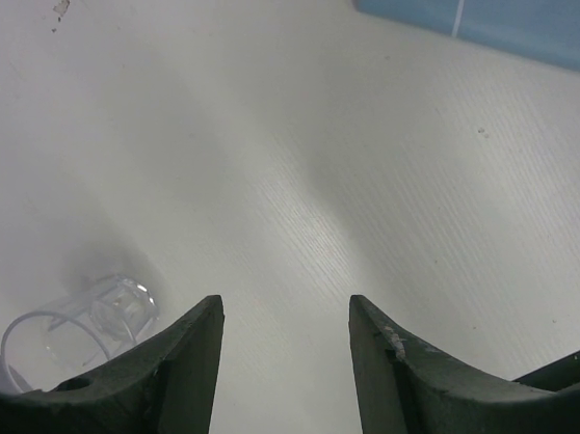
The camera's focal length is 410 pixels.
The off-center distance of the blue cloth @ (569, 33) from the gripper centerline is 17.8 centimeters to the right.
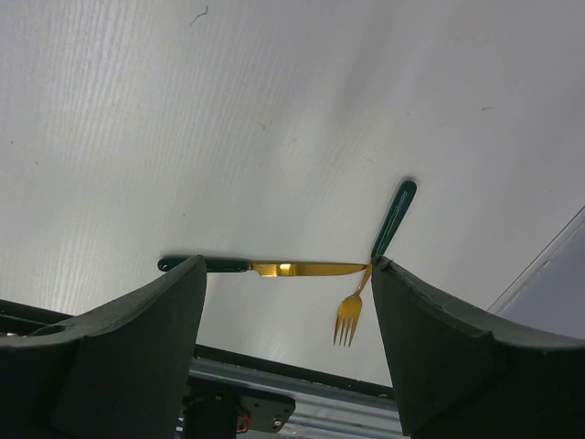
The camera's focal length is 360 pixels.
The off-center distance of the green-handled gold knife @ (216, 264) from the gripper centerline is 6.9 centimeters to the left.
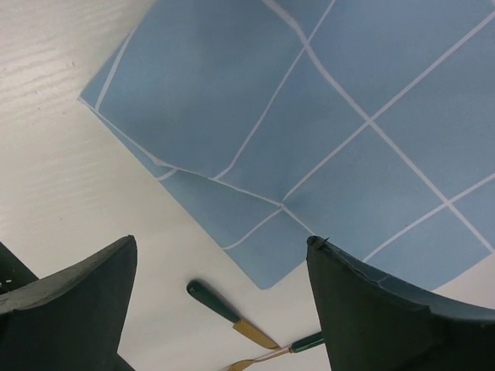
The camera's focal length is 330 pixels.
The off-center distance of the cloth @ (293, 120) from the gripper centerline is 4.4 centimeters to the right.
